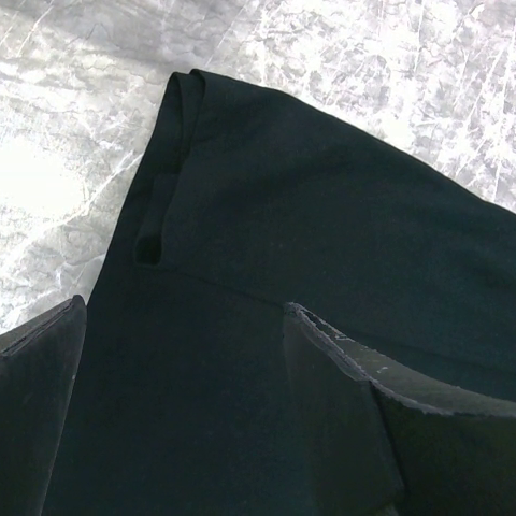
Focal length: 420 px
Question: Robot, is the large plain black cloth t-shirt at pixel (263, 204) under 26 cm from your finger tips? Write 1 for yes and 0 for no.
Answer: 1

